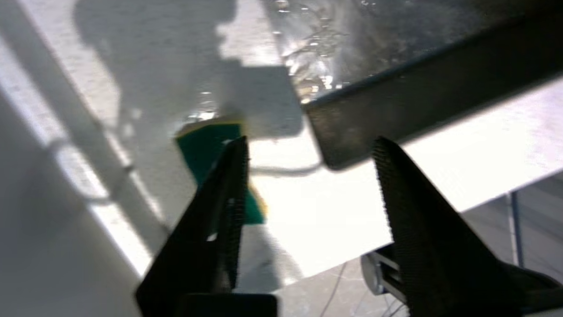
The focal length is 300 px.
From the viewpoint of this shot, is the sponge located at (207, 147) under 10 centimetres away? No
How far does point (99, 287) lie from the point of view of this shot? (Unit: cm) 19.5 centimetres
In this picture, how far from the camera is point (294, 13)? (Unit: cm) 42.9 centimetres
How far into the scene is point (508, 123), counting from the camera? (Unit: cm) 28.7 centimetres
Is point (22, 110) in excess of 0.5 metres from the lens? No
